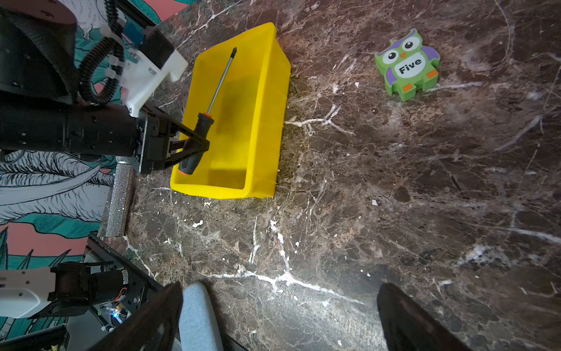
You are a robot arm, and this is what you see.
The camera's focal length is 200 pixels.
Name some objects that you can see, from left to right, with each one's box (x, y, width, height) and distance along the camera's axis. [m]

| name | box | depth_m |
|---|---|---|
| yellow plastic bin | [170, 23, 120, 176] | 0.356 |
| green owl toy | [375, 29, 65, 72] | 0.229 |

